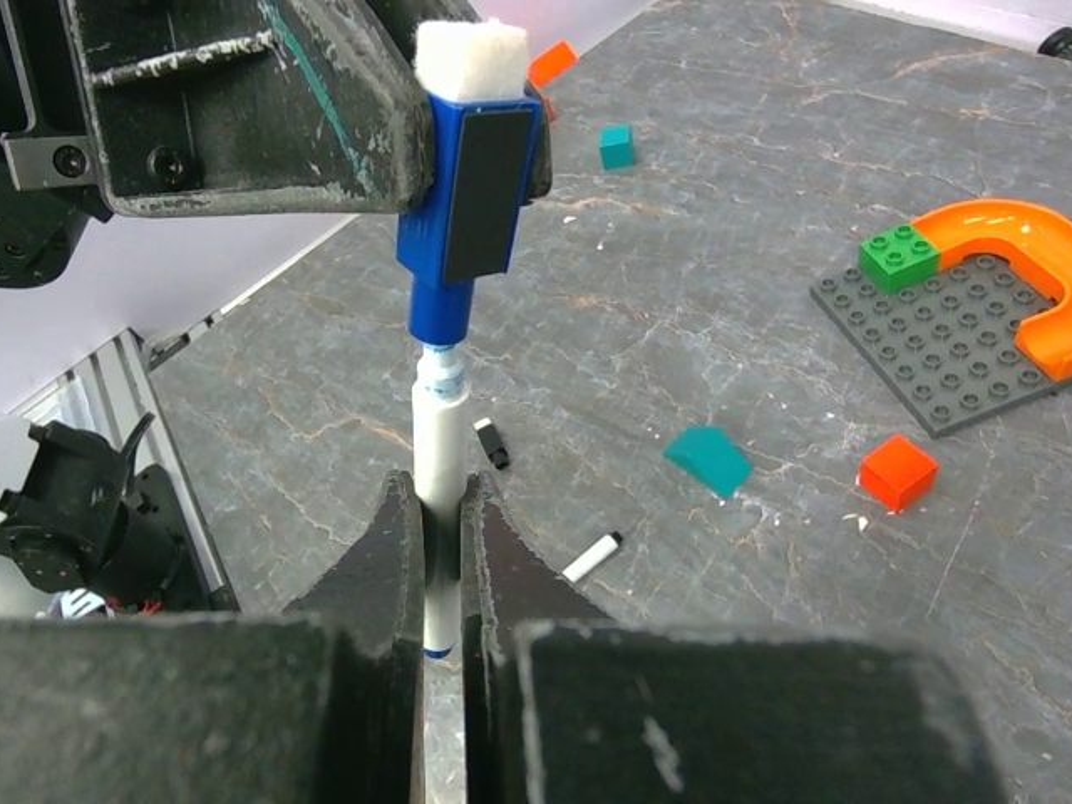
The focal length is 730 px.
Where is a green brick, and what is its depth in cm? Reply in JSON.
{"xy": [895, 252], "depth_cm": 43.5}
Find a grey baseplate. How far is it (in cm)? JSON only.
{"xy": [930, 330], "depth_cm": 42.3}
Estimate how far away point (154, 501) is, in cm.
57.3
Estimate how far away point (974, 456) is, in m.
0.383
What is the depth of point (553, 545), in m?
0.442
